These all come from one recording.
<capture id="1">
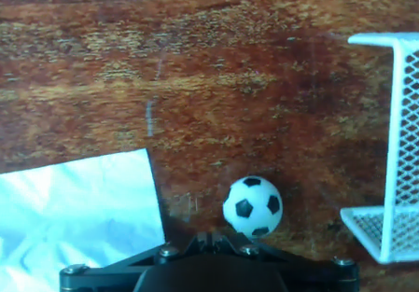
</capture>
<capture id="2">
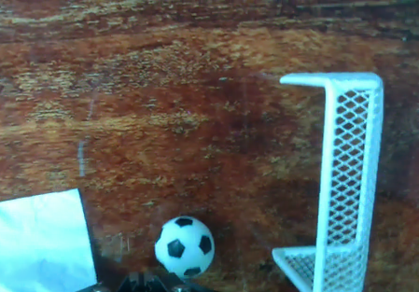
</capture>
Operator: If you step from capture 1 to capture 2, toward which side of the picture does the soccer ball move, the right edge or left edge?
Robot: left edge
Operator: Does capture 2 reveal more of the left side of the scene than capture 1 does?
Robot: no
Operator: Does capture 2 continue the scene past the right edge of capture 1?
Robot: yes
